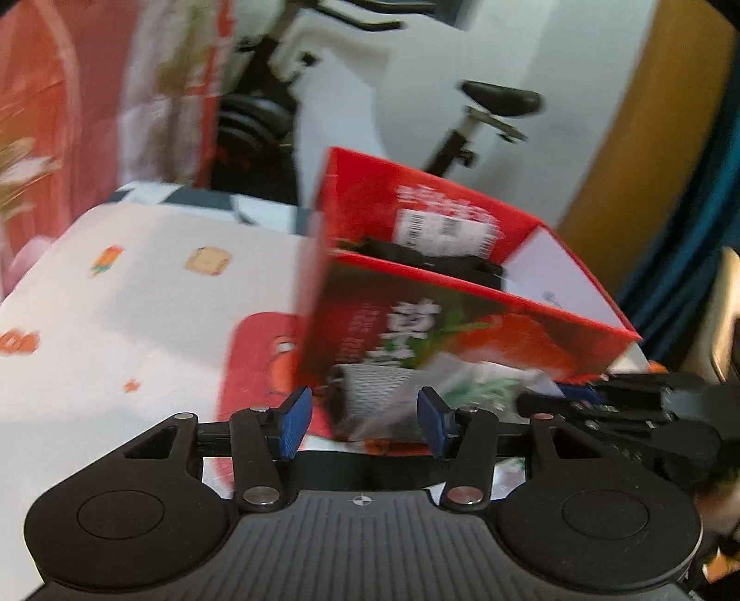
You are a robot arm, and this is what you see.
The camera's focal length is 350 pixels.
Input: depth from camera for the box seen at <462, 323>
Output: 8.6 inches
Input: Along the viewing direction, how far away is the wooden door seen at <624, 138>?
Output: 21.5 inches
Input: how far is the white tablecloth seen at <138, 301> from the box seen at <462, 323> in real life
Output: 10.8 inches
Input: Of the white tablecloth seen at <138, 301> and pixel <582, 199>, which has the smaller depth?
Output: The white tablecloth seen at <138, 301>
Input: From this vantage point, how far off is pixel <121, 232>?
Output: 12.8 inches
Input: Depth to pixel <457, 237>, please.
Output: 16.8 inches
